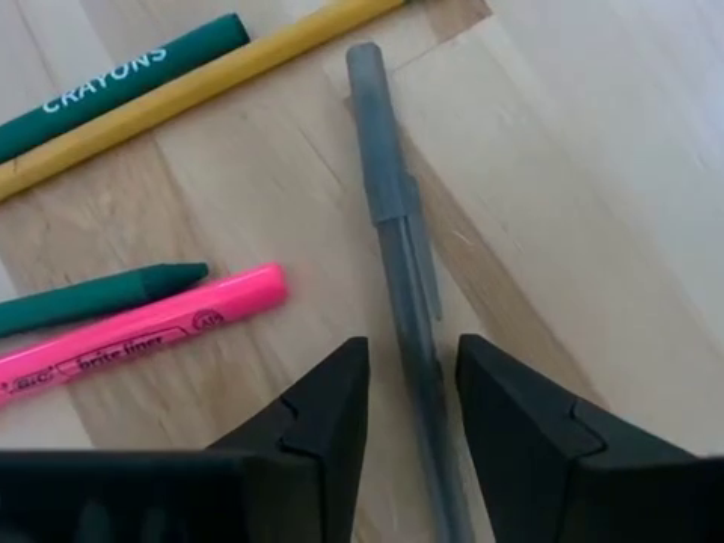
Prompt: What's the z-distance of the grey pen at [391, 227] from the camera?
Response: 0.096 metres

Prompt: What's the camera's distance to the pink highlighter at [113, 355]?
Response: 0.095 metres

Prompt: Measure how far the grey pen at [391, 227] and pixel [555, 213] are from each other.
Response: 0.034 metres

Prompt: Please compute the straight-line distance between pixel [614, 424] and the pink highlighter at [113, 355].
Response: 0.088 metres

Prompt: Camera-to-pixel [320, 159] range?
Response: 0.101 metres

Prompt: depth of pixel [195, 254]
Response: 0.100 metres

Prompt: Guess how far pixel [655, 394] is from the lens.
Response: 0.095 metres

